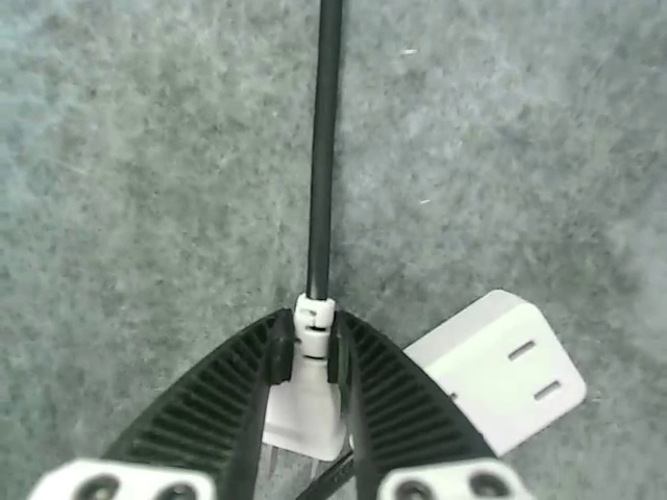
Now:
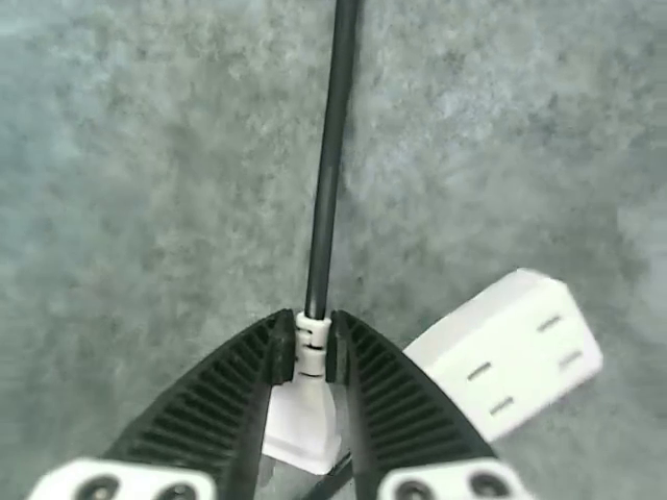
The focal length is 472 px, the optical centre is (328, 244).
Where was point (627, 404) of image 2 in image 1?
[634, 427]
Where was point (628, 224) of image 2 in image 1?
[616, 235]
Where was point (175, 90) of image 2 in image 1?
[129, 127]
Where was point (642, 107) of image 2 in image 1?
[619, 112]
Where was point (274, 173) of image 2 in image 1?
[238, 204]
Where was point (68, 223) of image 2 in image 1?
[27, 271]
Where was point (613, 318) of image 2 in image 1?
[609, 336]
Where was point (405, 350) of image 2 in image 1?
hidden
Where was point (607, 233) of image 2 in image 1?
[593, 247]
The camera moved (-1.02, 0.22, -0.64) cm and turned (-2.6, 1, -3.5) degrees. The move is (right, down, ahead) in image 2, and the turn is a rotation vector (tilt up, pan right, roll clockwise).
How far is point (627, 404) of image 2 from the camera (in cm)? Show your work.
In image 1: (634, 427)
Lens distortion: small
With the camera's turn undone = (634, 427) rotated by (2.6, -1, 3.5) degrees = (607, 418)
Shift in x = 607 - 627 = -20 px
Pixels from centre = 607 - 328 = 279 px
Depth = (focal length × move right - pixels from centre × move ahead) / shift = (472 × (-1.02) - 279 × (-0.64)) / (-20) = (-481.44 - (-178.56)) / (-20) = -302.88 / (-20) = 15.1 cm
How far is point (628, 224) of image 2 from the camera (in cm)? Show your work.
In image 1: (616, 235)
Lens distortion: small
With the camera's turn undone = (616, 235) rotated by (2.6, -1, 3.5) degrees = (606, 231)
Shift in x = 606 - 628 = -22 px
Pixels from centre = 606 - 328 = 278 px
Depth = (focal length × move right - pixels from centre × move ahead) / shift = (472 × (-1.02) - 278 × (-0.64)) / (-22) = (-481.44 - (-177.92)) / (-22) = -303.52 / (-22) = 13.8 cm
